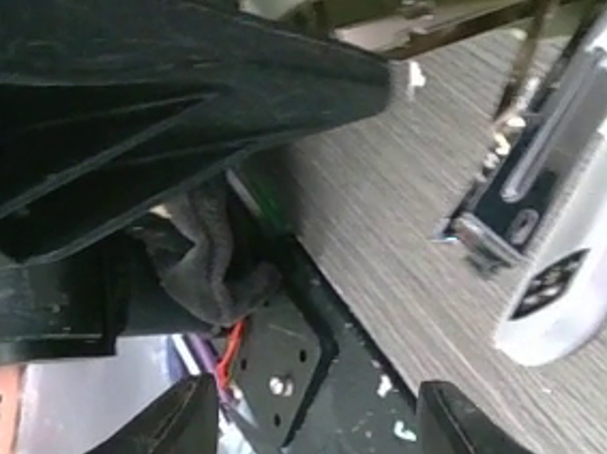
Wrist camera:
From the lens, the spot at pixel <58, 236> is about 16 cm away.
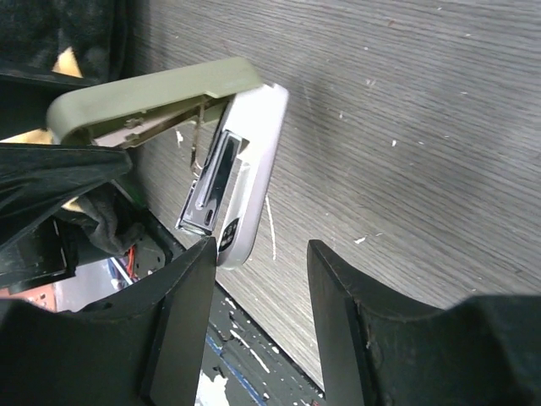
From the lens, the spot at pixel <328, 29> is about 18 cm away.
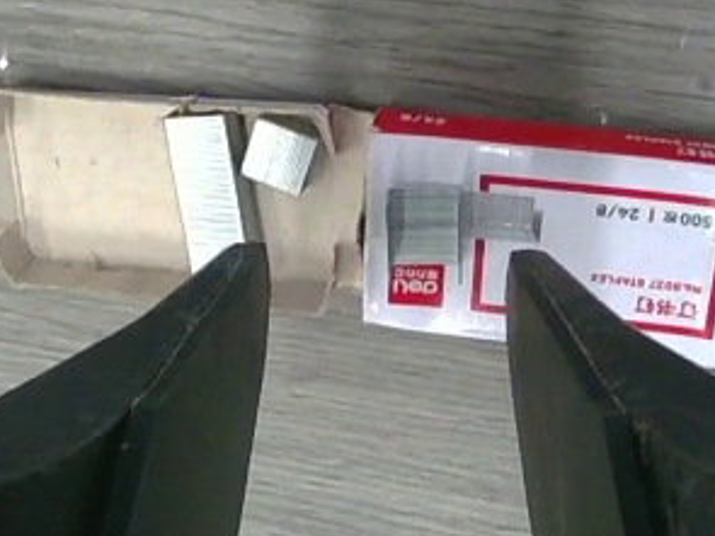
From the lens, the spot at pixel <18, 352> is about 22 cm away.
